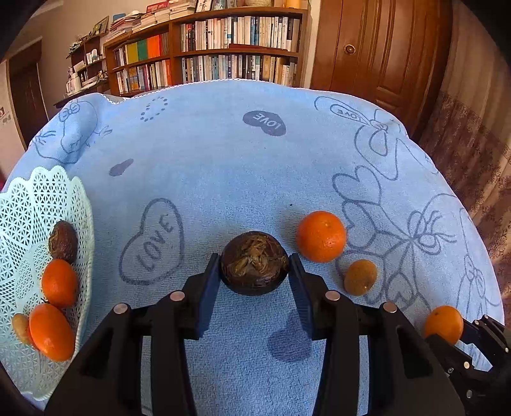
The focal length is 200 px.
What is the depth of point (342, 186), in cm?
19.9
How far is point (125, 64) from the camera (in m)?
1.049
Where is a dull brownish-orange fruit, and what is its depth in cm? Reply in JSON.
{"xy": [360, 277], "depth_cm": 11.8}
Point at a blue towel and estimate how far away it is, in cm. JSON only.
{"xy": [224, 154], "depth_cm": 21.9}
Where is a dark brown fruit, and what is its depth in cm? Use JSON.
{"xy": [255, 262], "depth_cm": 10.5}
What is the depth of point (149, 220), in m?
0.156
